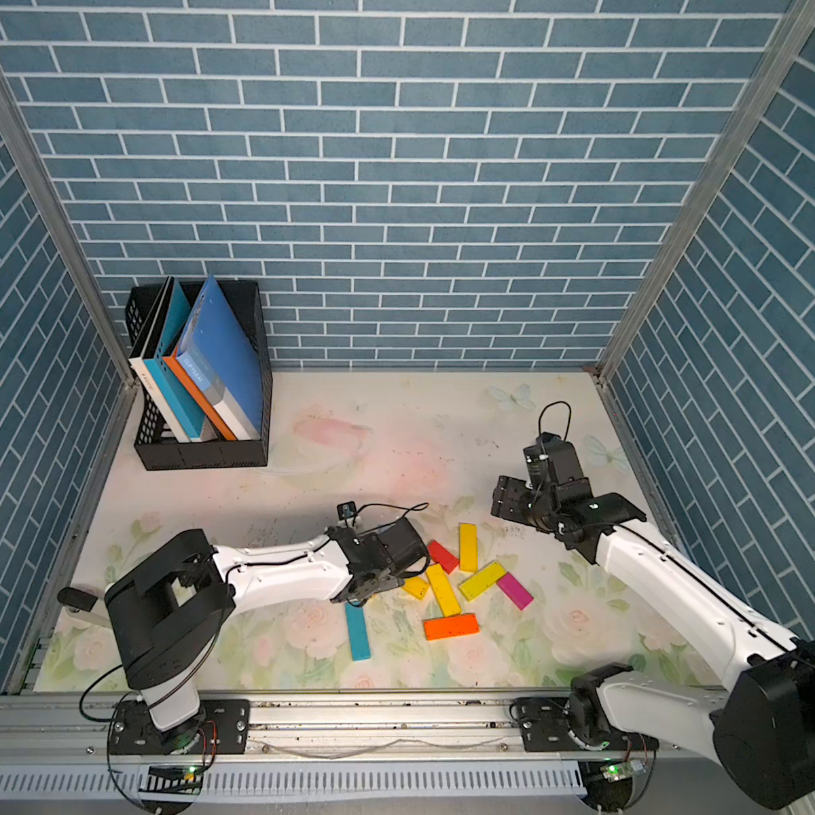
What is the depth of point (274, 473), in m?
1.050
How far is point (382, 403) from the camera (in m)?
1.177
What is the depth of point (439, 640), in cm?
83.9
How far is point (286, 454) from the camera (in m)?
1.077
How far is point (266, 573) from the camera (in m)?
0.514
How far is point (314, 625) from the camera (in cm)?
85.6
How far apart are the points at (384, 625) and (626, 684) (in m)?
0.367
